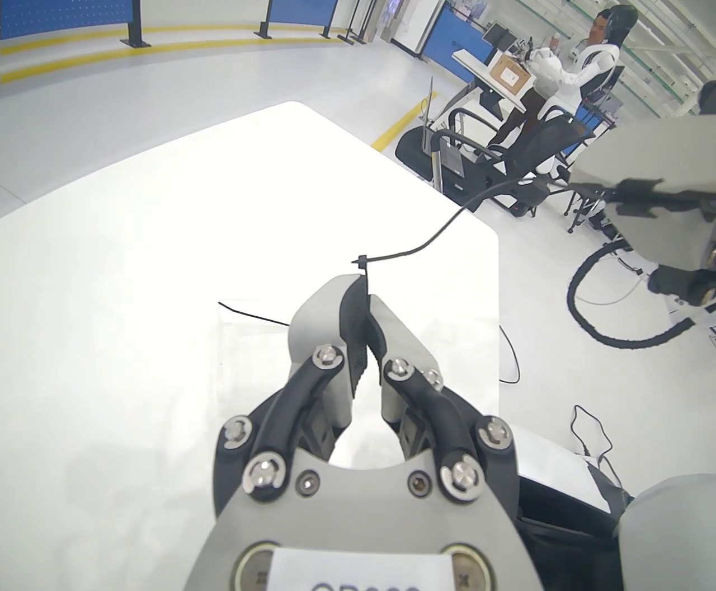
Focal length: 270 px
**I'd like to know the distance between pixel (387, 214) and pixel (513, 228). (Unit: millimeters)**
Approx. 2332 mm

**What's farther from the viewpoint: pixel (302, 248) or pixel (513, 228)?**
Pixel (513, 228)

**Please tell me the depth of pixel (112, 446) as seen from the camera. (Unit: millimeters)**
Approx. 180 mm

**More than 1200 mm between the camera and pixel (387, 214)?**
No

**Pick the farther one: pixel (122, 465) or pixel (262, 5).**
Pixel (262, 5)

